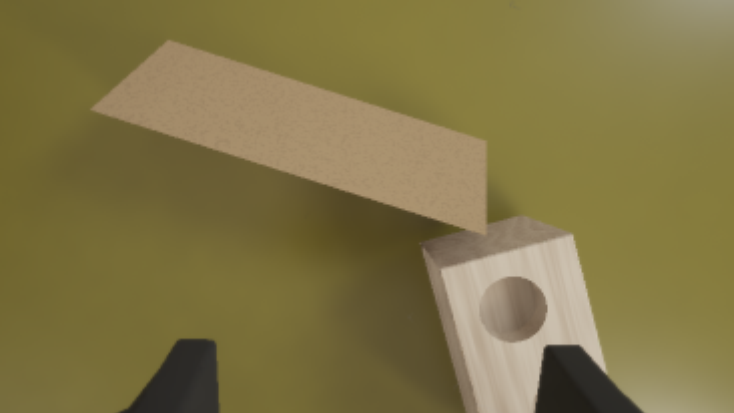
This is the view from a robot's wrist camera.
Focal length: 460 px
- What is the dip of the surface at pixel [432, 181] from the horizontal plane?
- 50 degrees
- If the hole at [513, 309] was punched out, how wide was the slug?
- 2.3 cm
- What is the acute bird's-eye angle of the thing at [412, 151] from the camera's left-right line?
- 18 degrees
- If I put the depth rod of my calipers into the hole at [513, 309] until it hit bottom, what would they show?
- 0.9 cm
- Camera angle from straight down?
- 7 degrees
